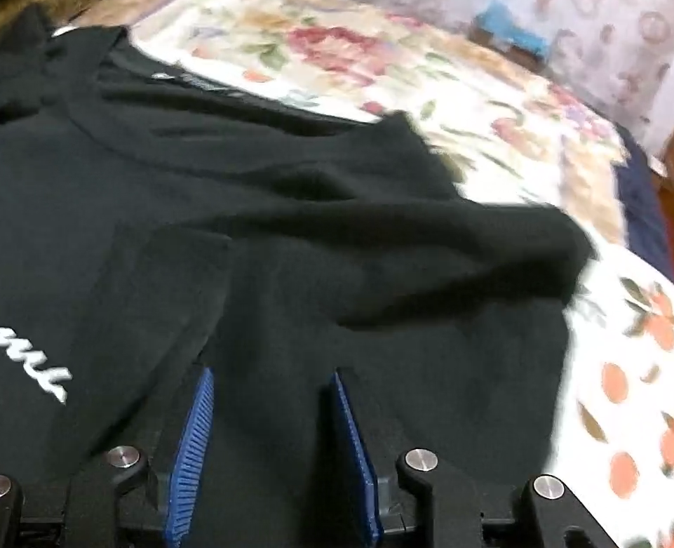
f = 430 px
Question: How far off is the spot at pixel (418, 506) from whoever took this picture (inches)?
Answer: It's 2.9in away.

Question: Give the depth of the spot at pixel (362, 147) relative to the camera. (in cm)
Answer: I'd say 18.5cm.

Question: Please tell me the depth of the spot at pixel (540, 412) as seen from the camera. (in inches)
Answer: It's about 5.4in away.

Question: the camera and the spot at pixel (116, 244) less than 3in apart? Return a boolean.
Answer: False

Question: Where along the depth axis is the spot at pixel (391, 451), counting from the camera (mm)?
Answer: Depth: 85mm.

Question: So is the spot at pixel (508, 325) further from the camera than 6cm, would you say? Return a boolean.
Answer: True

